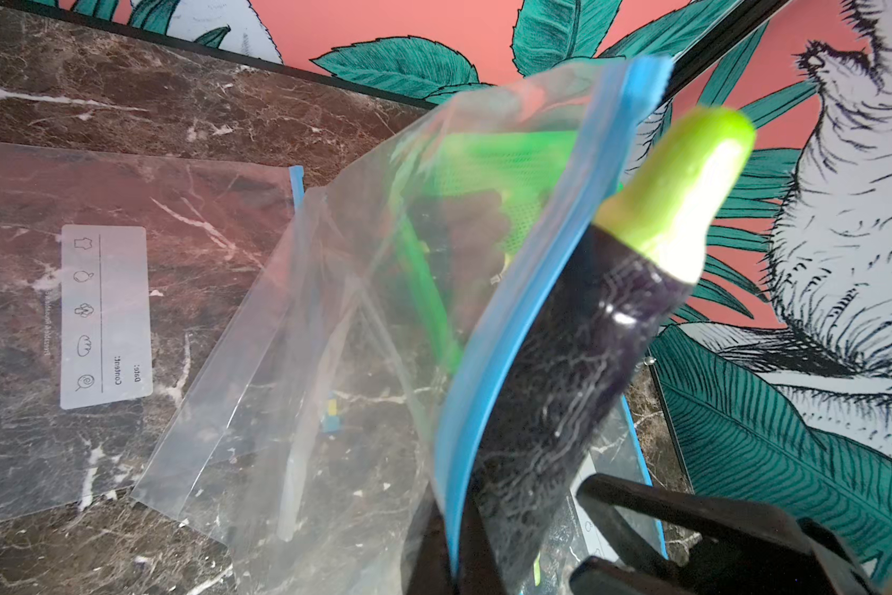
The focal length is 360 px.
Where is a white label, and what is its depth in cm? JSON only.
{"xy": [105, 284], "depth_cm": 29.1}
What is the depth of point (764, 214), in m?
0.527
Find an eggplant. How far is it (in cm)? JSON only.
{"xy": [631, 270], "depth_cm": 7.6}
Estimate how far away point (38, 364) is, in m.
0.260
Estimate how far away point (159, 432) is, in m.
0.281
